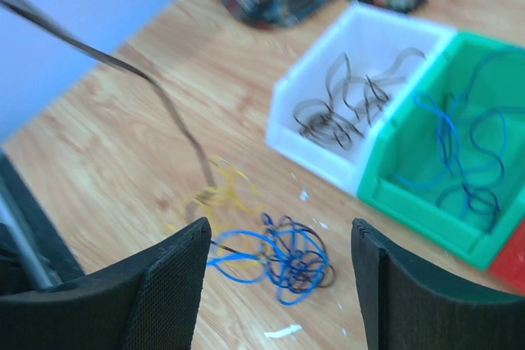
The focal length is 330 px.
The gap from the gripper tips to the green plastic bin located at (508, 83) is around 11.4 inches.
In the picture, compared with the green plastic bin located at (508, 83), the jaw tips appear lower.
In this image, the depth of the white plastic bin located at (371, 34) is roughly 14.8 inches.
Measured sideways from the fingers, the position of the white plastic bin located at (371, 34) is 3.6 inches right.
